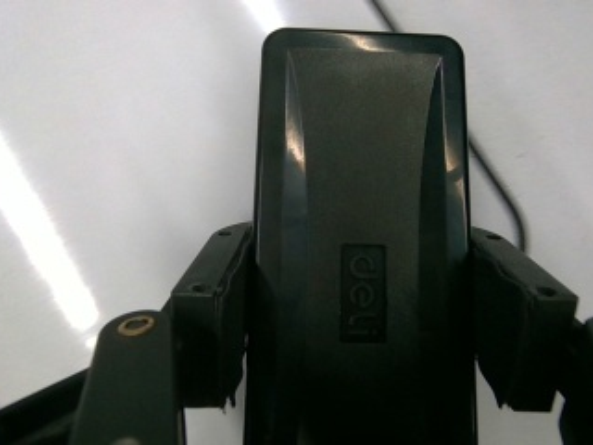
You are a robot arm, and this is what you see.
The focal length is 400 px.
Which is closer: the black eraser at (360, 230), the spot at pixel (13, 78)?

The black eraser at (360, 230)

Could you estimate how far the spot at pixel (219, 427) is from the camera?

9.6 centimeters

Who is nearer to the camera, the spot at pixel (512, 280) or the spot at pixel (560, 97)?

The spot at pixel (512, 280)

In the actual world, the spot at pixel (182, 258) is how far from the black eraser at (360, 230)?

5.8 centimeters

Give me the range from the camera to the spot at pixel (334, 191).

7.8 centimeters

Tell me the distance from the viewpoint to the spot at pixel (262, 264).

7.8 centimeters

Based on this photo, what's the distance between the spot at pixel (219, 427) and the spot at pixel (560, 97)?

15.1 centimeters

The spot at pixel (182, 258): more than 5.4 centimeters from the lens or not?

Yes

